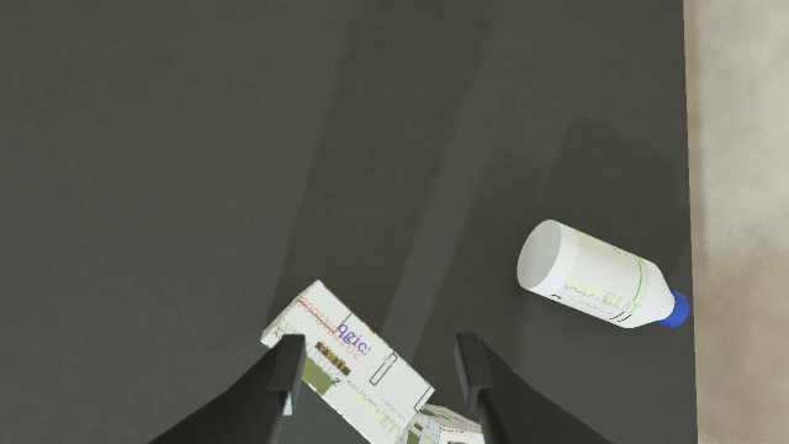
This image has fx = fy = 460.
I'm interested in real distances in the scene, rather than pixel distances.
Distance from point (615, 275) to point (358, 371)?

~23.4 cm

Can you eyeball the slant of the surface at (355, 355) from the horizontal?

~0 deg

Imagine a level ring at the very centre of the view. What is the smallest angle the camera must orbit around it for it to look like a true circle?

~19 deg

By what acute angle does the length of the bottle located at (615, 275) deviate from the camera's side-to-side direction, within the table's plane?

~19 deg

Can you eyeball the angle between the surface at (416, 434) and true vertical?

~0 deg

